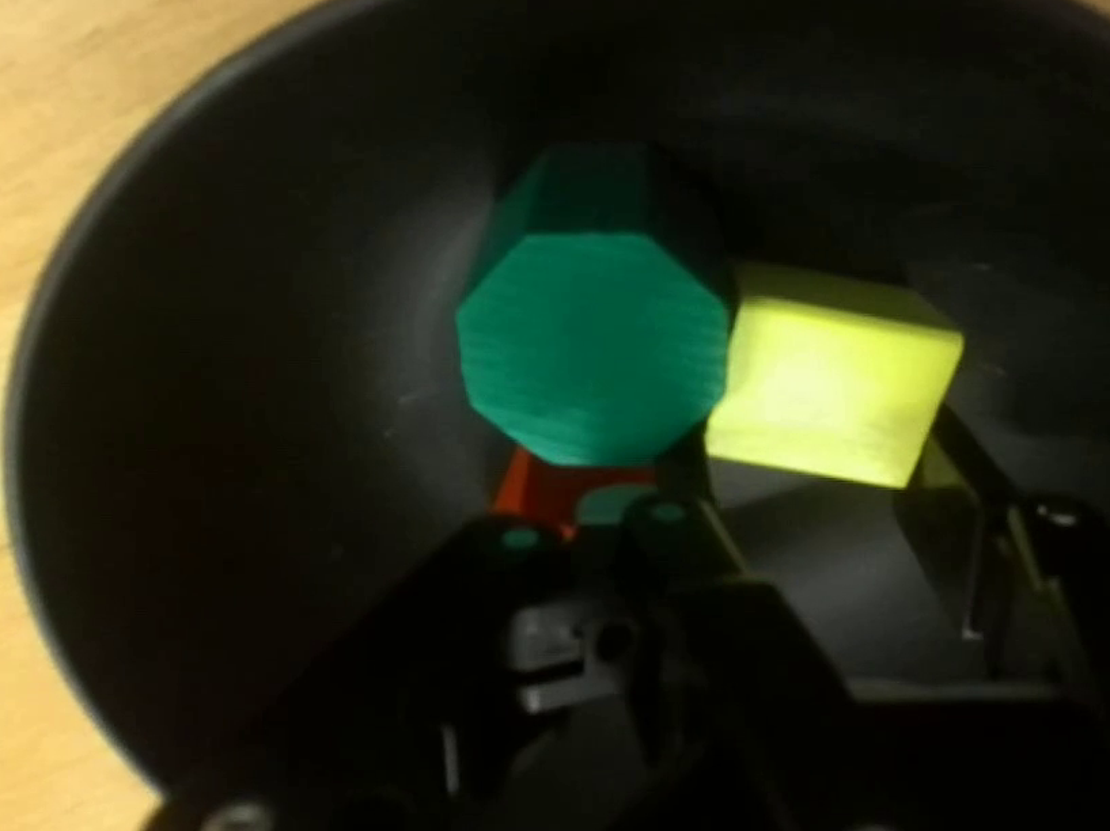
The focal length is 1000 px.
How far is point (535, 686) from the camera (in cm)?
11.8
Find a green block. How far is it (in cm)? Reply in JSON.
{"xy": [594, 346], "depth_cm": 13.8}
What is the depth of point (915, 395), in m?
0.15
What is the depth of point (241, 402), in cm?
16.1
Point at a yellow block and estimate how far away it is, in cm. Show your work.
Location: (832, 395)
Edge pixels: (818, 475), (856, 281)
Apparent span = √((856 - 818)² + (475 - 281)²) = 198 px
Physical span ≈ 3.2 cm
Depth = focal length × physical span / apparent span = 1000 × 3.2 / 198 = 16.2 cm
